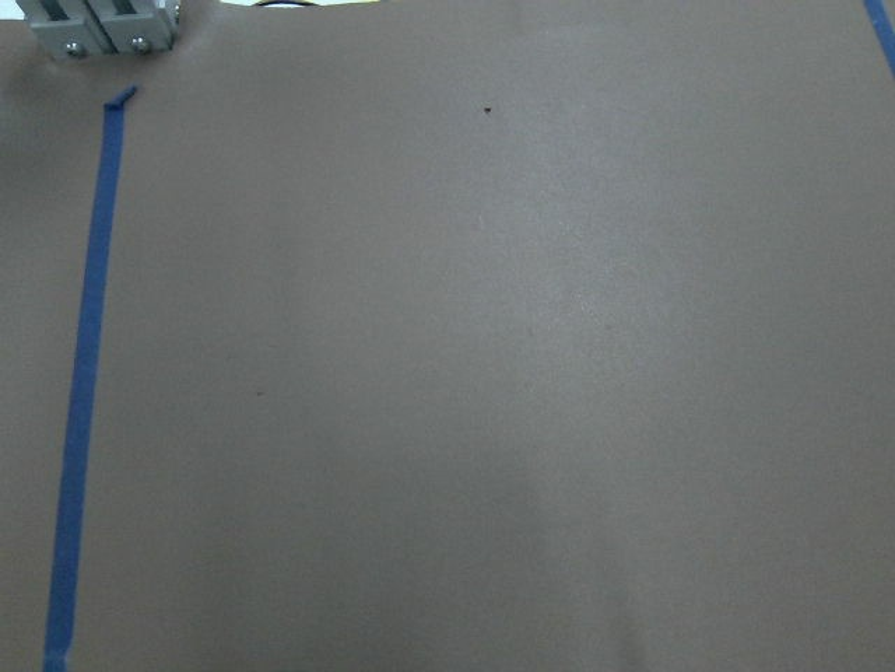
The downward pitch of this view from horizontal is 69°.
